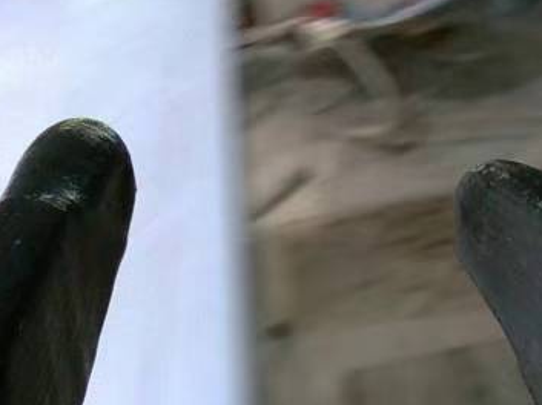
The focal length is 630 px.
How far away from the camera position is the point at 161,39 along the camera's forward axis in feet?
1.785

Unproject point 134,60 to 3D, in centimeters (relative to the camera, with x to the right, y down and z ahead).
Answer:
(-11.5, -11.9, 52.0)

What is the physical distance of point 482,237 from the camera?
0.325 ft

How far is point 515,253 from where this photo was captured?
0.290 feet

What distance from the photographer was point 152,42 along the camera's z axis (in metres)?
0.542

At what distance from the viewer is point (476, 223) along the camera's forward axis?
0.329ft

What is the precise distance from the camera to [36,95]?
1.675 ft

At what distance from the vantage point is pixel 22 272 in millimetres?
65

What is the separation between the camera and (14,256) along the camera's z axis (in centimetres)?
6.6

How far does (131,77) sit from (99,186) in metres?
0.427

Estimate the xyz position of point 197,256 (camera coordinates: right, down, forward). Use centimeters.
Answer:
(-3.6, 2.6, 31.2)

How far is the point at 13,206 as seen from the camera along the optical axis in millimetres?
76

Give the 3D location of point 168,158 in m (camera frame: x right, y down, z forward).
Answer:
(-0.064, -0.027, 0.388)
